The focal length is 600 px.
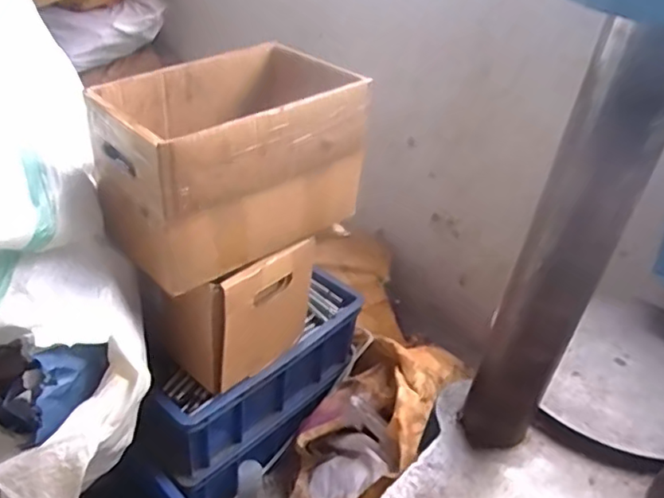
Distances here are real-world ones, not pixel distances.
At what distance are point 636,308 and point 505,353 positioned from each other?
0.321 meters

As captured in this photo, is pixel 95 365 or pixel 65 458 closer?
pixel 65 458

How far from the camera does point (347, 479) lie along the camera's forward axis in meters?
0.929

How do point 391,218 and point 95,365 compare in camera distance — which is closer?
point 95,365

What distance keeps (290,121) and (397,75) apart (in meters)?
0.531

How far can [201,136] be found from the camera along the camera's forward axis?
603 millimetres

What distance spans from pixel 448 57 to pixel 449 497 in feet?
2.544

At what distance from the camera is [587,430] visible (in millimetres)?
642

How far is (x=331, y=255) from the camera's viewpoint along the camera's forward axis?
1246mm

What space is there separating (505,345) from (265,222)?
30.8 cm

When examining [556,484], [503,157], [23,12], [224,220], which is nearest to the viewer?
[556,484]

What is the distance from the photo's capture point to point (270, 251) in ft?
2.521

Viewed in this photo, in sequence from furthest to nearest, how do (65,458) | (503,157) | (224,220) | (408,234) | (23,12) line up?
(408,234), (503,157), (23,12), (224,220), (65,458)

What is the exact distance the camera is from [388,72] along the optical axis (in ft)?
3.815

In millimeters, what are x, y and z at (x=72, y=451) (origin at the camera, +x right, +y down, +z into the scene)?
(-254, 199, 554)

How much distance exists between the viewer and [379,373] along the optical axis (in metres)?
1.026

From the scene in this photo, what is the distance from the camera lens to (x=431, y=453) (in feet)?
2.038

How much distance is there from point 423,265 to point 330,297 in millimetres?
408

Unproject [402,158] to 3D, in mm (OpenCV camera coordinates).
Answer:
(133, -181, 1256)

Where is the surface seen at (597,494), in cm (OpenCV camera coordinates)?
(24.5, 23.3, 60.9)

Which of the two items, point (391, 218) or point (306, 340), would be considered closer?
point (306, 340)

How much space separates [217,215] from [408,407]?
366mm

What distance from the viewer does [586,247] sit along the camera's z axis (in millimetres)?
495
